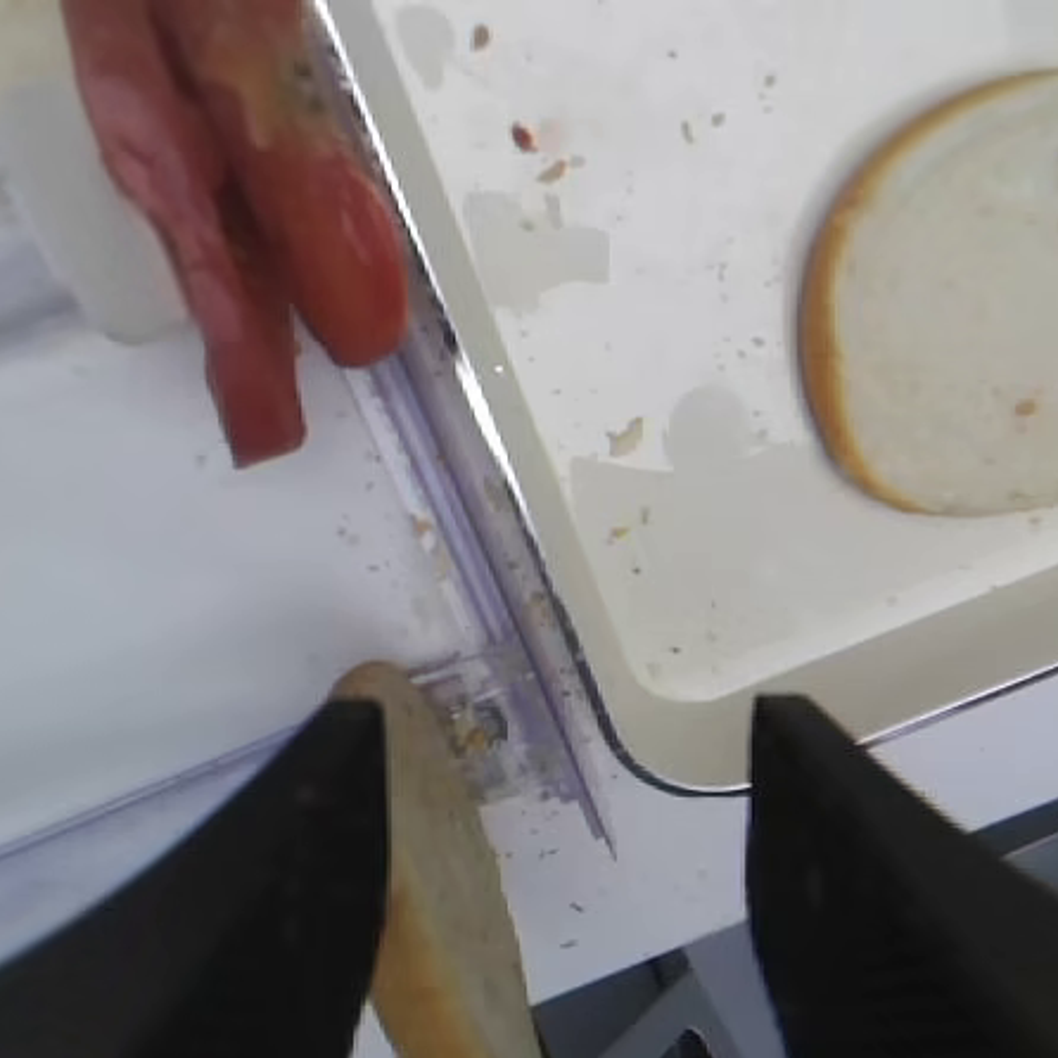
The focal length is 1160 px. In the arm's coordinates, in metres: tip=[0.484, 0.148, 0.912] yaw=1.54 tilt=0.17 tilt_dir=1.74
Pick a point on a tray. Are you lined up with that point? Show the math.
Tray: at (620, 171)
Where the gripper would land: (454, 435)
Gap right in the picture ≈ 0.035 m
Gap up in the picture ≈ 0.054 m
Picture right, in the arm's axes = (cos(yaw), sin(yaw)) = (cos(1.54), sin(1.54)) = (0.031, 1.000)
Picture up, in the arm's axes = (-sin(yaw), cos(yaw)) = (-1.000, 0.031)
Move = gap right * picture right + gap up * picture up = 0.035 * (0.031, 1.000) + 0.054 * (-1.000, 0.031) = (-0.053, 0.037) m
Target = tip + move = (0.484, 0.148) + (-0.053, 0.037) = (0.431, 0.185) m
Distance to move = sqrt((-0.053)^2 + 0.037^2) = 0.065 m
Lined up (within 0.02 m)? 0.065 >= 0.02, so no
